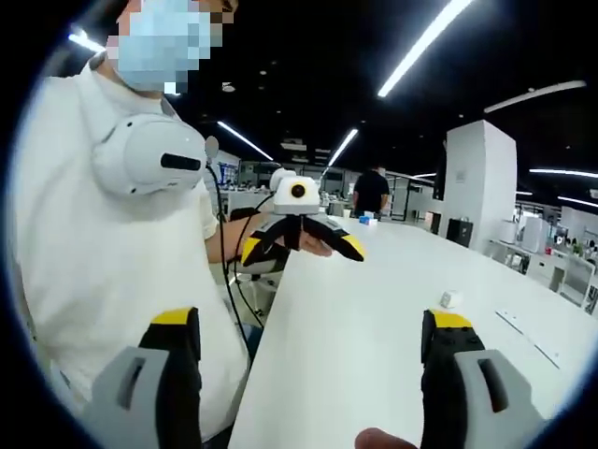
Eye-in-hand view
How far does the camera sit from the spot at pixel column 386, row 369? Round it. Tell me briefly.
Maybe 0.2m.
Could you estimate how far the spot at pixel column 411, row 91 is from the camera? Round it. Tell me briefly.
2.1m.
Is the spot at pixel column 411, row 106 nearer the camera than the spot at pixel column 374, row 109 is?
Yes
Please compute the straight-line distance between the spot at pixel column 411, row 106 and the spot at pixel column 410, row 308. Round it. Tell me briefly.
I'd say 3.4m.
Who is nearer to the camera, the spot at pixel column 410, row 308 or the spot at pixel column 352, row 118? Tell me briefly.
Closer: the spot at pixel column 410, row 308
